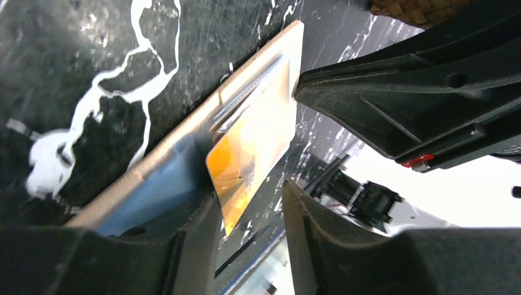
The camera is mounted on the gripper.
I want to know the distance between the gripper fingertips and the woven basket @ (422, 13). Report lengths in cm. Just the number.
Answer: 17.4
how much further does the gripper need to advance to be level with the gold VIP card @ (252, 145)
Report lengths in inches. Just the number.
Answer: 0.5
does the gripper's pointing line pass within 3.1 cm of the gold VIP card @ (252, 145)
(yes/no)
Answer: Yes.
